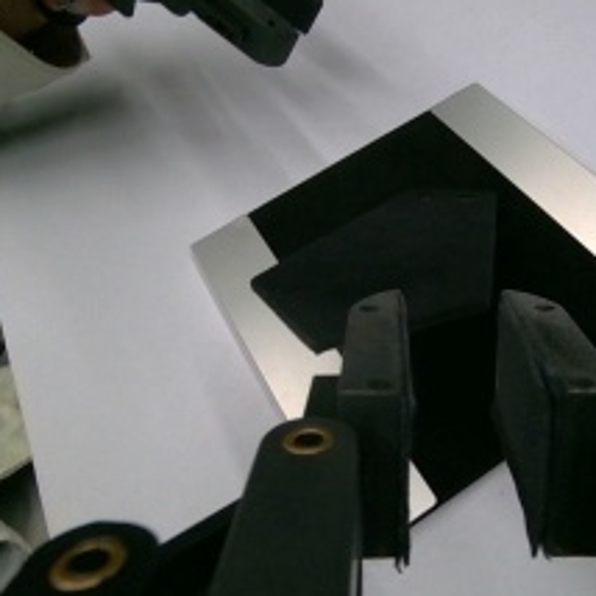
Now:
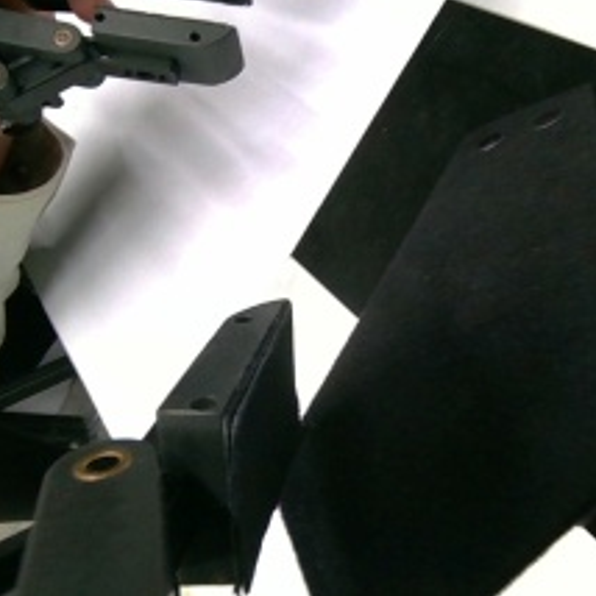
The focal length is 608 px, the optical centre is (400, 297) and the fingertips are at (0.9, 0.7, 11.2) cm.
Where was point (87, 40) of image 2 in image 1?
out of view
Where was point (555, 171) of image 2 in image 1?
[462, 227]
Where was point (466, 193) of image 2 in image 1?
[396, 218]
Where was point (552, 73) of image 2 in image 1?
[478, 178]
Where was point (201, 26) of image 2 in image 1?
[279, 19]
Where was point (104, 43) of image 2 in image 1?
out of view
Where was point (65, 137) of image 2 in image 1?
[86, 51]
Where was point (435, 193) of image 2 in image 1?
[374, 211]
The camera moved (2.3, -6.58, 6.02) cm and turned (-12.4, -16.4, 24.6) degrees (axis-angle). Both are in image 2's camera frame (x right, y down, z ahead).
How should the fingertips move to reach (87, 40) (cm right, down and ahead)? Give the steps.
In image 1: out of view, so can't triangulate
Estimated depth ≈ 19.7 cm
Right of the camera = (x - centre x) × depth / focal length = (87 - 400) × 19.7 / 608 = -10.1 cm
Down from the camera = (y - centre y) × depth / focal length = (40 - 297) × 19.7 / 608 = -8.3 cm
Offset = (right, down, depth) - fingertips = (-10.1, -8.3, 19.7) - (0.9, 0.7, 11.2) = (-11.0, -9.0, 8.5) cm
If I closed now, would that point be between the fingertips? no
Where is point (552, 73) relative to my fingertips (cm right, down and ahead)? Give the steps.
In image 1: (478, 178)
Lens distortion: small
With the camera's turn undone = (478, 178) rotated by (12.4, 16.4, -24.6) degrees = (577, -44)
Parallax in y = -44 - 73 = -117 px
Pixels from centre = -44 - 297 = -341 px
Depth = (focal length × move down - pixels from centre × move ahead) / parallax = (608 × (-6.58) - (-341) × 6.02) / (-117) = (-4000.64 - (-2052.82)) / (-117) = -1947.82 / (-117) = 16.6 cm
Right of the camera = (x - centre x) × depth / focal length = (552 - 400) × 16.6 / 608 = 4.2 cm
Down from the camera = (y - centre y) × depth / focal length = (73 - 297) × 16.6 / 608 = -6.1 cm
Offset = (right, down, depth) - fingertips = (4.2, -6.1, 16.6) - (0.9, 0.7, 11.2) = (3.3, -6.8, 5.4) cm
If I closed now, would that point be between the fingertips? no
